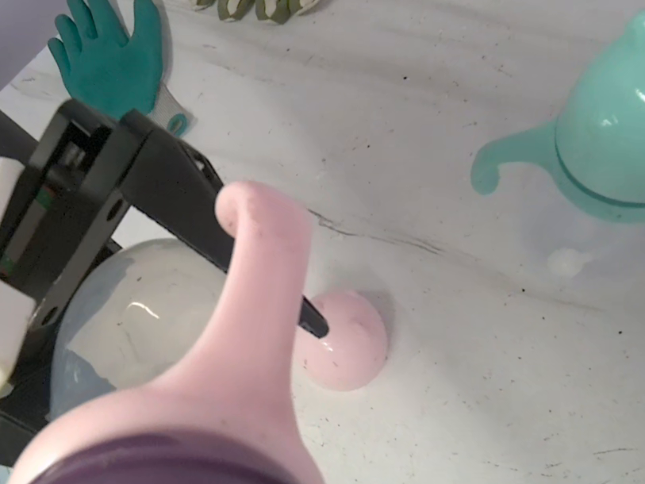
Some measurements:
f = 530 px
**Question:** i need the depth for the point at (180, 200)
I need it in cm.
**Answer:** approximately 15.9 cm

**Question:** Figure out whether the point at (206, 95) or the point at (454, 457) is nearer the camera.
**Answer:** the point at (454, 457)

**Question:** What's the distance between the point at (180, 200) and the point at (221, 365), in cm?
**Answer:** approximately 7.7 cm

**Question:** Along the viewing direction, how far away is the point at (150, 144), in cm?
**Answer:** approximately 15.1 cm

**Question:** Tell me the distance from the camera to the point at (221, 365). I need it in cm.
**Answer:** approximately 9.4 cm

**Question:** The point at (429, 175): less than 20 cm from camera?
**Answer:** no

